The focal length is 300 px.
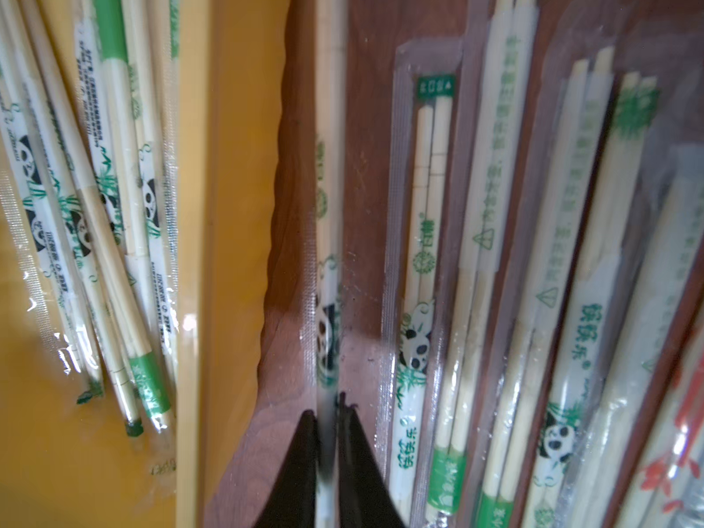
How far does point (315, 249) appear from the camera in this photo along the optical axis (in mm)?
116

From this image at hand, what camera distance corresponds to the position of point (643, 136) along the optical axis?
90 millimetres

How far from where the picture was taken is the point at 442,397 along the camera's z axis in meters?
0.12

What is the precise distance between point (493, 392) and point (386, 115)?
0.10 metres

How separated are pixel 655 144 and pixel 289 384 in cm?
14.8

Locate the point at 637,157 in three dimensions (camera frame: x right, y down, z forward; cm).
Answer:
(8.3, -2.9, 9.1)

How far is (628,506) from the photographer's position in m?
0.12

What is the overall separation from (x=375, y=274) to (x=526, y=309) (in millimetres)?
53

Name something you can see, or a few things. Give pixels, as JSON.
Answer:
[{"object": "box wall", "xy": [234, 228]}]

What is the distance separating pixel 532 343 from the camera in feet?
0.35

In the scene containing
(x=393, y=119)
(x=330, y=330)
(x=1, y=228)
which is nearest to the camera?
(x=330, y=330)

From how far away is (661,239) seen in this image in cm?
9.4

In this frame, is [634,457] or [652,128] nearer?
[652,128]

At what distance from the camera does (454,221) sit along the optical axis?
106 mm

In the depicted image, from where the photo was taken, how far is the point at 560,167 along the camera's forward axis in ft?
0.31

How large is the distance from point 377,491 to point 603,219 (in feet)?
0.32

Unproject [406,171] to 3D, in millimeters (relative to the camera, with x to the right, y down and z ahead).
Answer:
(19, -30, 104)

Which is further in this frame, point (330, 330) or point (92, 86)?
point (92, 86)
